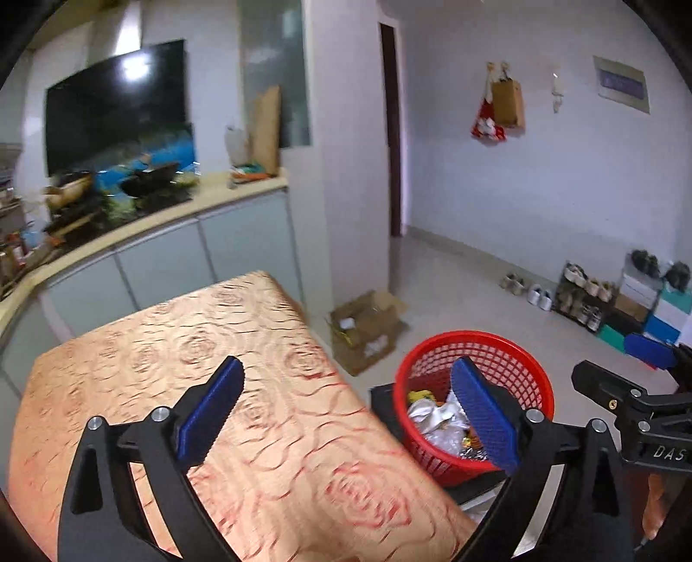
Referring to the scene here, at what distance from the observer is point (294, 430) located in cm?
23.9

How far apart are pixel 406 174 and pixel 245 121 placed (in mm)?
1493

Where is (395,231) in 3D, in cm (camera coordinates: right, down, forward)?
(47.1, -51.9, 243.2)

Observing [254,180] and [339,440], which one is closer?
[339,440]

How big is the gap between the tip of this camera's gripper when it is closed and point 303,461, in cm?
15.5

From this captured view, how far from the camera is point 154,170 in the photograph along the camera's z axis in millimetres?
780

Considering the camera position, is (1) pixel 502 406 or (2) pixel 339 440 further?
(2) pixel 339 440

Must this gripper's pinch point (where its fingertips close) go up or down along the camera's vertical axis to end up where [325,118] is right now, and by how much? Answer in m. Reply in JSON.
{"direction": "up", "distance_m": 0.583}

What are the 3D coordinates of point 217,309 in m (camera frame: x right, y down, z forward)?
(-0.225, 0.038, 0.429)

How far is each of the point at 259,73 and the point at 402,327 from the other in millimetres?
1493

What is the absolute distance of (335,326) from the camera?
43.87 inches

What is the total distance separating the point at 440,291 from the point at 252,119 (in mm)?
1472

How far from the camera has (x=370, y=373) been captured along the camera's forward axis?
112.6cm

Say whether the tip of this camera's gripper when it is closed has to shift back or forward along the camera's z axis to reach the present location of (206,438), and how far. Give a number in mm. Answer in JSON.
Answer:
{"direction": "back", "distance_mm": 61}

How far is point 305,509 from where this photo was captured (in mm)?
166

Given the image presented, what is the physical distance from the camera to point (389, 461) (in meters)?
0.205

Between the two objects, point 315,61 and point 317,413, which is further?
point 315,61

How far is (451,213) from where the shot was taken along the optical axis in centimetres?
202.0

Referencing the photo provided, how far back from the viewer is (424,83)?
161.8 centimetres

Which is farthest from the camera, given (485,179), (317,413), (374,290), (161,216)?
(485,179)

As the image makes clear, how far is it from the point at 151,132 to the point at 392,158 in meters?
1.839

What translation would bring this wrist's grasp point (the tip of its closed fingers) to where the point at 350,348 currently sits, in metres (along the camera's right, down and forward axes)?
(0.018, 0.204, 0.895)

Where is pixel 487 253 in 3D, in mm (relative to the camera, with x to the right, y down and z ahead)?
(1115, -266, 1875)

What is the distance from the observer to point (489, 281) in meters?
1.683

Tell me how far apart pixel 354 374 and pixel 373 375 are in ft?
0.287

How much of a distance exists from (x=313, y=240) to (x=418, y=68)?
184.6 cm

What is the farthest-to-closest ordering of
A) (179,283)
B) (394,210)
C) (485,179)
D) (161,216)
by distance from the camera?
(394,210)
(485,179)
(179,283)
(161,216)
